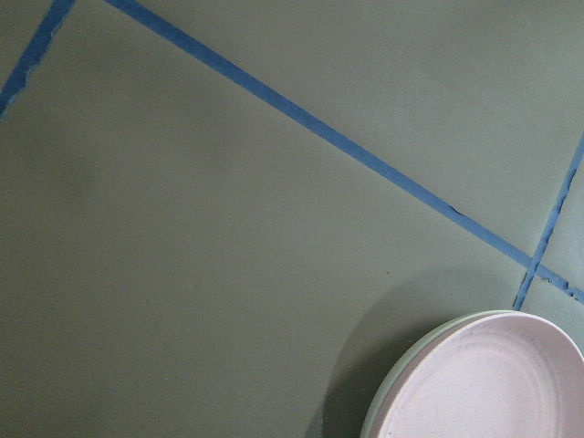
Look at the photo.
How far back from the lens is the spot at pixel (341, 383)? Reply in plain English.
In camera coordinates, the spot at pixel (341, 383) has a depth of 31.1 centimeters.
distance camera the spot at pixel (281, 375)
Reply in plain English.
Measured from the camera, the spot at pixel (281, 375) is 29.5 centimeters away.
In the actual world, the spot at pixel (309, 282) is how far from the spot at pixel (281, 375)? Reply in plain English.
As the crow flies, the spot at pixel (309, 282) to the spot at pixel (281, 375) is 6.7 centimeters.
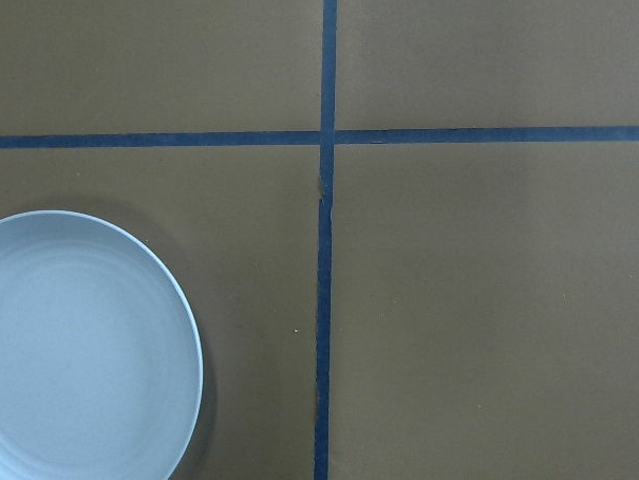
How far back from the lens is the spot at pixel (413, 60)? Reply in plain English.
In camera coordinates, the spot at pixel (413, 60) has a depth of 35.5 centimeters.
distance camera the spot at pixel (186, 82)
Reply in plain English.
Measured from the camera, the spot at pixel (186, 82) is 37.4 centimeters away.
In the actual world, the spot at pixel (412, 384) is how far from the spot at pixel (551, 41)? Reply in plain English.
As the crow flies, the spot at pixel (412, 384) to the spot at pixel (551, 41) is 26.2 centimeters.
